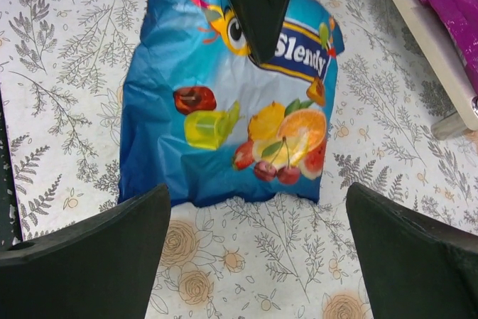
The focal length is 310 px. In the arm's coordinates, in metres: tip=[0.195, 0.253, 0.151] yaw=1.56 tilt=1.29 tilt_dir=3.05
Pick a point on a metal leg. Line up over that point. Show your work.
Metal leg: pixel (449, 126)
Spot straight below the gripper: (217, 232)
Error right in the picture ≈ 0.275 m
Error up in the picture ≈ 0.134 m
Picture right, in the arm's axes = (cos(yaw), sin(yaw)) = (cos(1.56), sin(1.56)) = (0.011, 1.000)
Picture up, in the arm's axes = (-sin(yaw), cos(yaw)) = (-1.000, 0.011)
Move = error right × picture right + error up × picture up = 0.275 × (0.011, 1.000) + 0.134 × (-1.000, 0.011) = (-0.131, 0.276) m
Target = tip + move = (0.195, 0.253) + (-0.131, 0.276) = (0.064, 0.529) m
Length of the move = √((-0.131)² + 0.276²) = 0.306 m
Lined up before the move (within 0.02 m)? 0.306 ≥ 0.02, so no
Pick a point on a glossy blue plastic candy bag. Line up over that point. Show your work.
Glossy blue plastic candy bag: pixel (226, 118)
Spot straight below the gripper: (217, 232)
Error right in the picture ≈ -0.011 m (measured parallel to the ground, though from here the point appears right of the landing spot)
Error up in the picture ≈ 0.063 m
Picture right, in the arm's axes = (cos(yaw), sin(yaw)) = (cos(1.56), sin(1.56)) = (0.011, 1.000)
Picture up, in the arm's axes = (-sin(yaw), cos(yaw)) = (-1.000, 0.011)
Move = error right × picture right + error up × picture up = -0.011 × (0.011, 1.000) + 0.063 × (-1.000, 0.011) = (-0.063, -0.010) m
Target = tip + move = (0.195, 0.253) + (-0.063, -0.010) = (0.132, 0.243) m
Length of the move = √((-0.063)² + (-0.010)²) = 0.064 m
Lined up before the move (within 0.02 m)? 0.064 ≥ 0.02, so no
